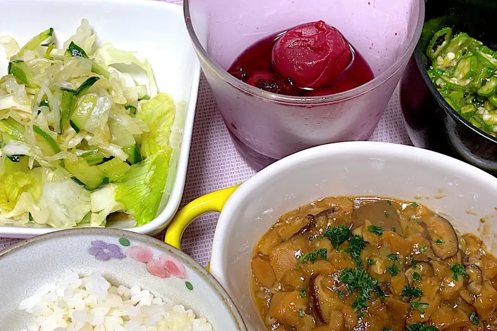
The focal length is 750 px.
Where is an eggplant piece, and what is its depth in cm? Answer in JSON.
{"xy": [376, 215], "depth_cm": 30.9}
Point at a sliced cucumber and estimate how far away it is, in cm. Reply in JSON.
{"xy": [85, 173], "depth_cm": 30.7}
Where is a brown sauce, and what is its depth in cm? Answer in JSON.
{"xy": [384, 296], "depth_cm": 28.5}
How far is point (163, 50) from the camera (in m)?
0.347
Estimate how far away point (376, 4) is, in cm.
32.3
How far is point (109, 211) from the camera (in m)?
0.309
